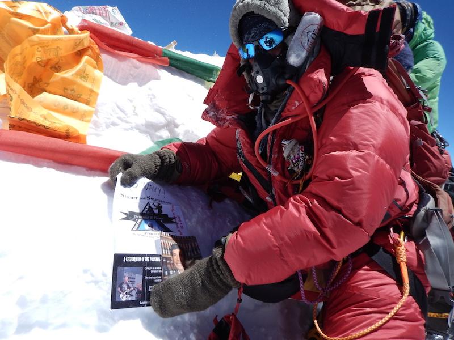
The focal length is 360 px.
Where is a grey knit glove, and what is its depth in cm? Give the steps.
Position in the image: (194, 287)
Opposite edges: (152, 308), (228, 268)
Size in the image = √((228 - 152)² + (308 - 268)²) = 86 px
True size ≈ 20.2 cm
Depth = focal length · true size / size in the image = 360 · 20.2 / 86 = 84.6 cm
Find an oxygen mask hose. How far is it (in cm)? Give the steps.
Position in the image: (297, 118)
Opposite edges: (268, 170), (353, 67)
Size in the image = √((353 - 268)² + (170 - 67)²) = 134 px
True size ≈ 31.9 cm
Depth = focal length · true size / size in the image = 360 · 31.9 / 134 = 85.7 cm
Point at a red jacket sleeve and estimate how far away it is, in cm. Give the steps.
Position in the image: (331, 188)
Opposite edges: (260, 283), (398, 101)
Size in the image = √((398 - 260)² + (283 - 101)²) = 228 px
True size ≈ 49.0 cm
Depth = focal length · true size / size in the image = 360 · 49.0 / 228 = 77.4 cm
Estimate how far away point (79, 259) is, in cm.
83.3
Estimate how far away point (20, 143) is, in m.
1.07
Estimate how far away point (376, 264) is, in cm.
89.5
